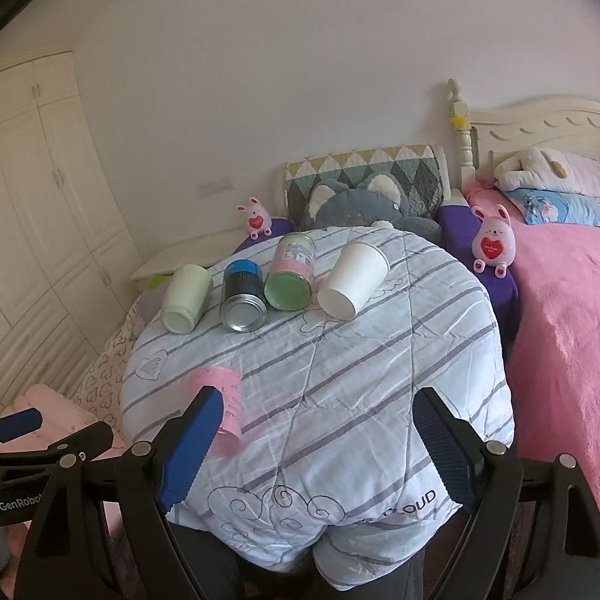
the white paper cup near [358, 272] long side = 10.5 cm
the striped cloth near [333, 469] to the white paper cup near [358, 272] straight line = 22.7 cm
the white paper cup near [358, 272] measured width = 5.7 cm
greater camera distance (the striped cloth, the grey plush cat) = the grey plush cat
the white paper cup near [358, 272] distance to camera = 34.3 cm
